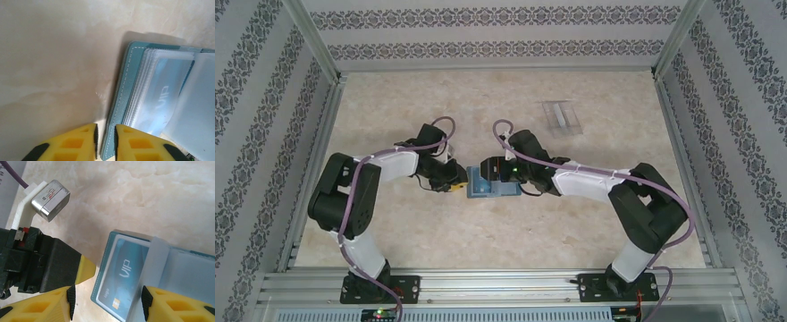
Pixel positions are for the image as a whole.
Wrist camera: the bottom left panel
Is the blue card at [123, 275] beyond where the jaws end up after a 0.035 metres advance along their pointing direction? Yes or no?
yes
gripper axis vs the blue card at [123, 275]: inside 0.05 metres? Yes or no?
yes
